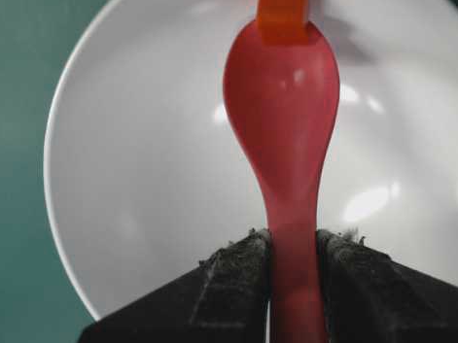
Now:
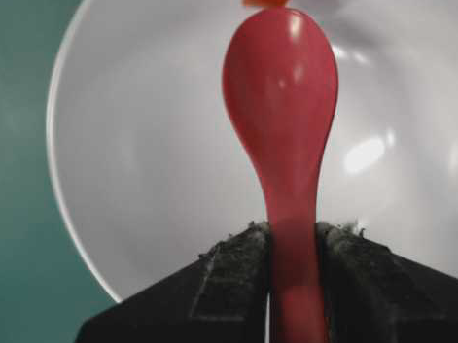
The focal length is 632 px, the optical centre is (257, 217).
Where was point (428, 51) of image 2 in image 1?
[433, 79]
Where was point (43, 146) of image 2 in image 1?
[38, 156]
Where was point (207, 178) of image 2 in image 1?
[205, 198]
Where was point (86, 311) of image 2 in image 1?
[86, 320]
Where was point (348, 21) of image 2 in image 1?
[350, 41]
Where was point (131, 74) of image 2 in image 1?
[125, 98]
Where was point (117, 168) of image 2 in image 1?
[112, 193]
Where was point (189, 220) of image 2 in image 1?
[186, 241]
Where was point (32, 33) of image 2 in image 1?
[24, 40]
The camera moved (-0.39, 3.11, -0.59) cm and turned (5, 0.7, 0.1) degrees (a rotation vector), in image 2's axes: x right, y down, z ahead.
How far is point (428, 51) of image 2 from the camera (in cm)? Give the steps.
Same point in image 1: (433, 79)
Lens distortion: small
Corrected for the turn = (433, 79) rotated by (-5, -0.7, -0.1) degrees = (422, 136)
Disparity in y = 136 - 51 = 85 px
Pixels from centre = 136 - 217 = -81 px
Depth = (focal length * move down - pixels from centre * move ahead) / disparity = (632 * 3.11 - (-81) * (-0.59)) / 85 = (1965.52 - 47.79) / 85 = 1917.73 / 85 = 22.6 cm
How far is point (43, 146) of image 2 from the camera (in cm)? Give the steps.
Same point in image 1: (38, 156)
Lens distortion: small
Corrected for the turn = (38, 156) rotated by (-5, -0.7, -0.1) degrees = (30, 212)
Disparity in y = 212 - 146 = 66 px
Pixels from centre = 212 - 217 = -5 px
Depth = (focal length * move down - pixels from centre * move ahead) / disparity = (632 * 3.11 - (-5) * (-0.59)) / 66 = (1965.52 - 2.95) / 66 = 1962.57 / 66 = 29.7 cm
